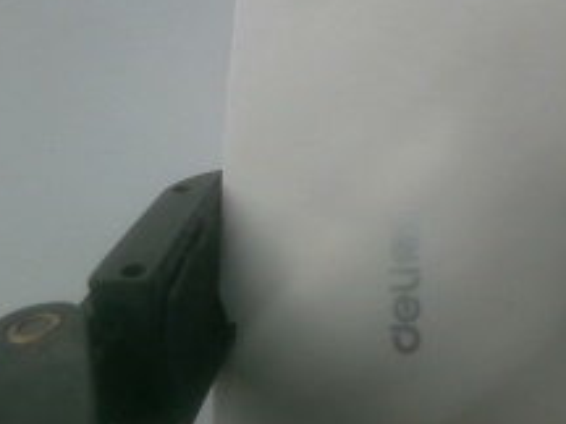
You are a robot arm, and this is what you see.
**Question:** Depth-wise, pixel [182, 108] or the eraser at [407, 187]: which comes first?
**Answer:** It looks like the eraser at [407, 187] is nearer.

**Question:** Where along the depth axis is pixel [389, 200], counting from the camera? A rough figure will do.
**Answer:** It's about 9 centimeters away.

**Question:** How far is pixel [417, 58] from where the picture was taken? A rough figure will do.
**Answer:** The depth is 9 centimeters.

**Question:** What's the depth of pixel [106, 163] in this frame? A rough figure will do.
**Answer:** Roughly 13 centimeters.

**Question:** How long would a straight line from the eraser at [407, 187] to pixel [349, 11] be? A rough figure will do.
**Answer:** It's about 3 centimeters.

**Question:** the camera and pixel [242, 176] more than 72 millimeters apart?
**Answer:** yes

